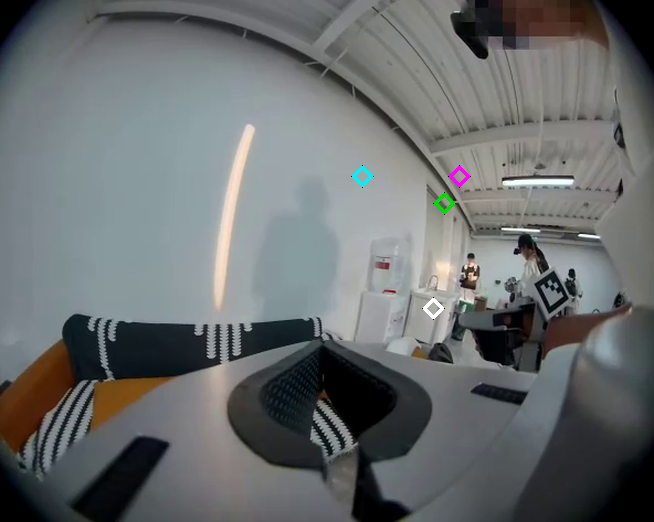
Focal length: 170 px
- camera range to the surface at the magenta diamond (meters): 2.5
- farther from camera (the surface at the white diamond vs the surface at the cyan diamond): surface at the white diamond
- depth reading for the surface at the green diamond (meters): 3.2
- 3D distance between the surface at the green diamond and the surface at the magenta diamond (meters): 0.8
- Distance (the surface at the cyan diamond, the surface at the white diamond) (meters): 1.7
